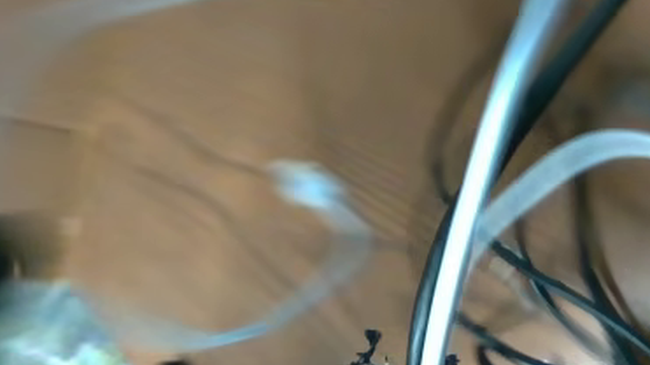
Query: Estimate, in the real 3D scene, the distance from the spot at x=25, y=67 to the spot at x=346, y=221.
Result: They're about 20.2 inches apart.
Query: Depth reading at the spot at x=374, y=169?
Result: The camera is 15.1 inches from the spot at x=374, y=169.
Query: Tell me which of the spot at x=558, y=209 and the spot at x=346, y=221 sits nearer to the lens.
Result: That would be the spot at x=558, y=209.
